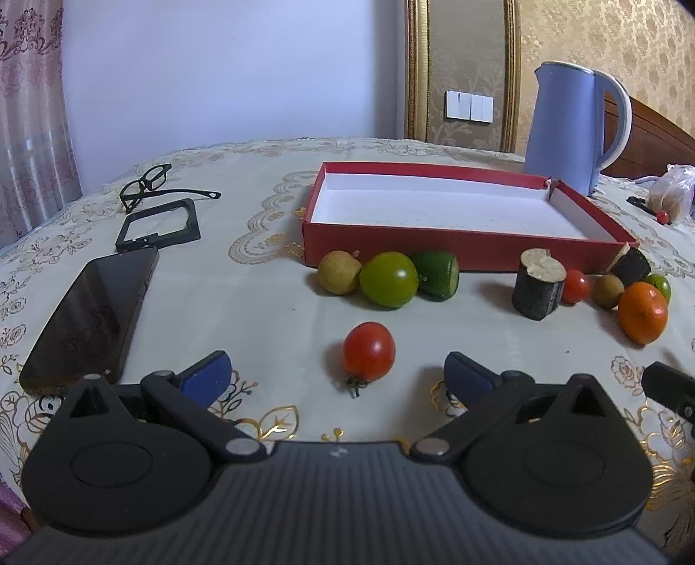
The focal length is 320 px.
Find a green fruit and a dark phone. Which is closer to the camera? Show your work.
Green fruit: pixel (389, 277), depth: about 18.6 cm
Dark phone: pixel (87, 334), depth: about 15.7 cm
Depths: 15.7 < 18.6
Answer: dark phone
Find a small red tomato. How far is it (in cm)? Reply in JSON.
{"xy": [575, 291], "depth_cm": 18.5}
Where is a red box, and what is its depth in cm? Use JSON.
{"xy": [483, 216], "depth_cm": 32.0}
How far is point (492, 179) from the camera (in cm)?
37.0
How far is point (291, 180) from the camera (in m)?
0.43
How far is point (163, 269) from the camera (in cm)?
24.1
